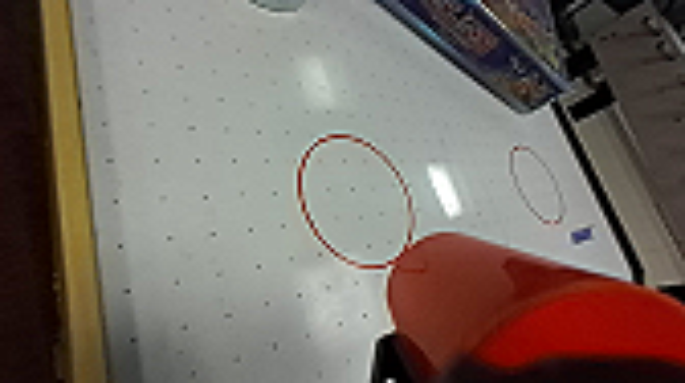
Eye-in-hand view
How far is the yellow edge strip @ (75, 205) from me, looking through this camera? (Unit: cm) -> ~19.0 centimeters
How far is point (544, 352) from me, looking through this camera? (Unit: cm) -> ~8.0 centimeters
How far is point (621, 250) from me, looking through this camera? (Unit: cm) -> ~63.6 centimeters
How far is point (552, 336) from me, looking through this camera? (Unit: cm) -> ~8.0 centimeters
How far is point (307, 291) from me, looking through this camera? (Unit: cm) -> ~25.9 centimeters
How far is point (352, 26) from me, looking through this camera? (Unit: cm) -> ~41.1 centimeters
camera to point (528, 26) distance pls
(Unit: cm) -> ~53.1 centimeters
